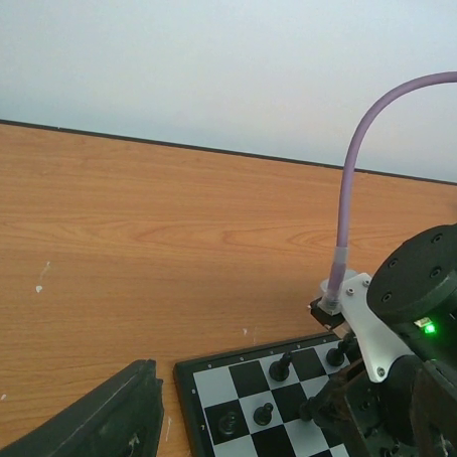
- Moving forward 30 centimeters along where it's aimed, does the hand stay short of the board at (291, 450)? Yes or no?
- no
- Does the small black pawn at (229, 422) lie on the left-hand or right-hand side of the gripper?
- left
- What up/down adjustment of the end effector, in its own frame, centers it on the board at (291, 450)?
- 0.224 meters down
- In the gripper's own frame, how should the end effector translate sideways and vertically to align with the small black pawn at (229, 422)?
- 0.048 meters left / 0.201 meters down
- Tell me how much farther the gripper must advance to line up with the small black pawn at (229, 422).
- 0.162 meters
